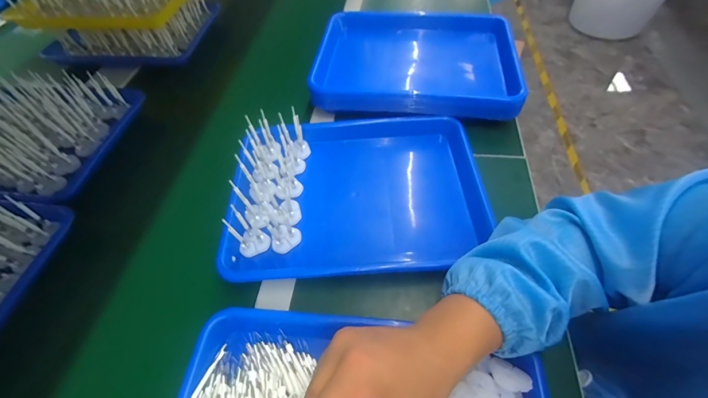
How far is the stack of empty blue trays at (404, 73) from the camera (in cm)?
56.7
